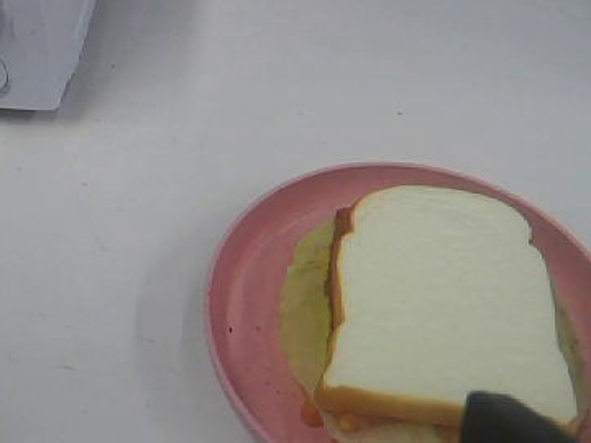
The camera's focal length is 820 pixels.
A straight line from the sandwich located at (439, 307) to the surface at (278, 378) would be 85 mm long.
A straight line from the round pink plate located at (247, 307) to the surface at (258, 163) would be 122 mm long.
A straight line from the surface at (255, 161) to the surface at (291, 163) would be 23 mm long.
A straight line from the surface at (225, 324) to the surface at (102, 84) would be 228 mm long.
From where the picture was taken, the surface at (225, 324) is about 422 mm away.
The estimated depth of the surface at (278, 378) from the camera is 403 mm.
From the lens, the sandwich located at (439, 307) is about 385 mm away.
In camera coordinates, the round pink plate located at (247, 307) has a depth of 430 mm.
